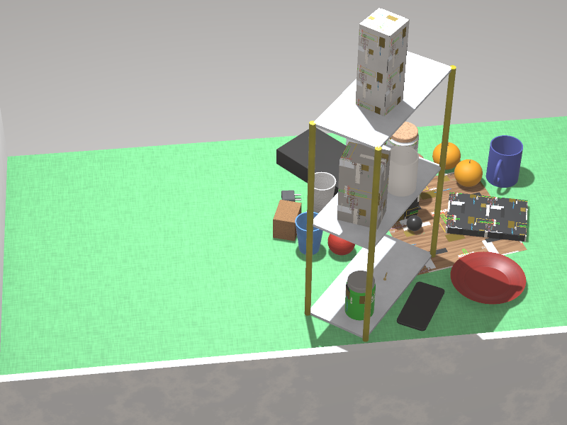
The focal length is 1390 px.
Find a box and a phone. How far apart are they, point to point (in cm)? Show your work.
Box: pixel (285, 219), depth ≈ 345.1 cm
Phone: pixel (420, 306), depth ≈ 330.6 cm
Gap across the image ≈ 38.0 cm
Depth gap = 345.1 − 330.6 = 14.5 cm
Distance = √(gap across the image² + depth gap²) = √(38.0² + 14.5²) = 40.7 cm
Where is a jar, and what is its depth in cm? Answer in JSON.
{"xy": [357, 295], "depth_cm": 321.0}
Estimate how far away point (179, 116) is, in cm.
512.1
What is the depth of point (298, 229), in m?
3.40
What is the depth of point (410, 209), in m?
3.53
